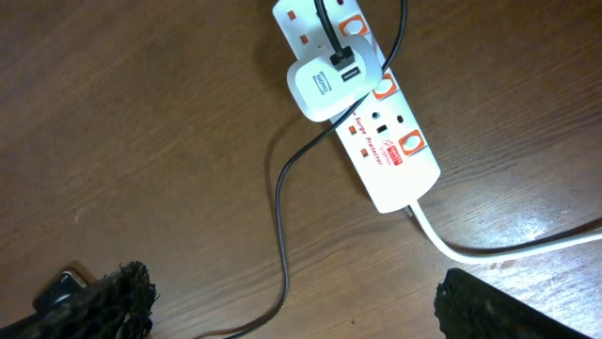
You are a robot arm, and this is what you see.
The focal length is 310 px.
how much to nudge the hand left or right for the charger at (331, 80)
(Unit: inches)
Right by 0.9in.

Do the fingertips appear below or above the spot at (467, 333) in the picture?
Above.

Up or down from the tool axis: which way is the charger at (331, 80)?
Up.

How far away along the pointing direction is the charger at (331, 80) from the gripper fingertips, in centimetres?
About 16.2cm.

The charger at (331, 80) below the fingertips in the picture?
No.

